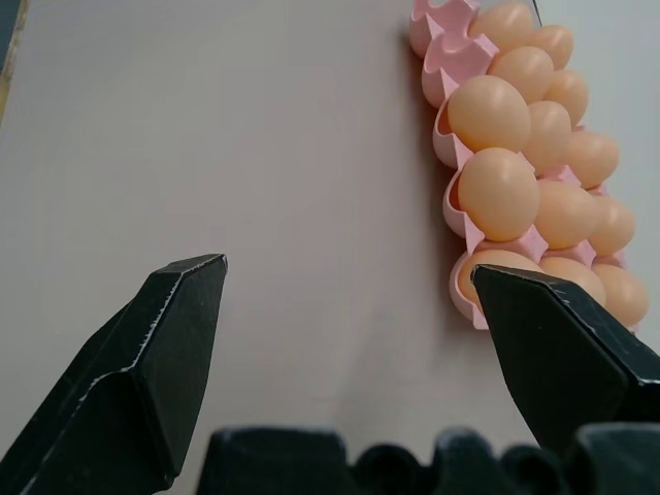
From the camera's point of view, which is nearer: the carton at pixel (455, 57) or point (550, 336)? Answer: Point (550, 336)
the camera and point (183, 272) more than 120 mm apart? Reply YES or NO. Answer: NO
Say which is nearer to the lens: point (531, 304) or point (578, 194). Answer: Point (531, 304)
